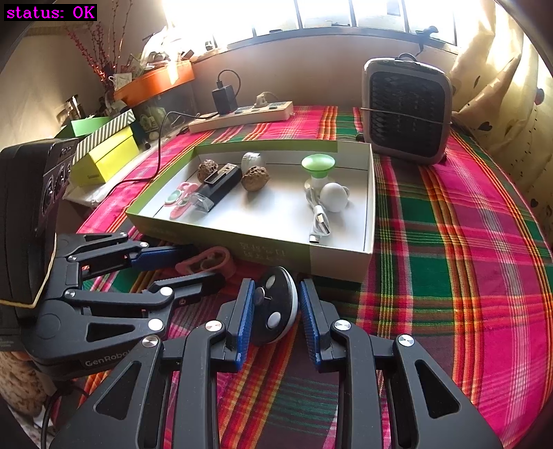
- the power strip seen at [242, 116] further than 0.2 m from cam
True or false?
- True
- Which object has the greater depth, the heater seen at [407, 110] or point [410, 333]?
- The heater seen at [407, 110]
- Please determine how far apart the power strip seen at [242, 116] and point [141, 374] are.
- 0.47 m
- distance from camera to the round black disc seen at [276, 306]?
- 0.11 m
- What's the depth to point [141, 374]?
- 0.05 m
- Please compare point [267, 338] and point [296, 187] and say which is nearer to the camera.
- Point [267, 338]
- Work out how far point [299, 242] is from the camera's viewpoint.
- 0.12 m
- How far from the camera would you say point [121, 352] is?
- 0.06 m
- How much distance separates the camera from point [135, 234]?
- 0.22 m
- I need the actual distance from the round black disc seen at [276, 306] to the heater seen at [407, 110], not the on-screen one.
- 0.25 m
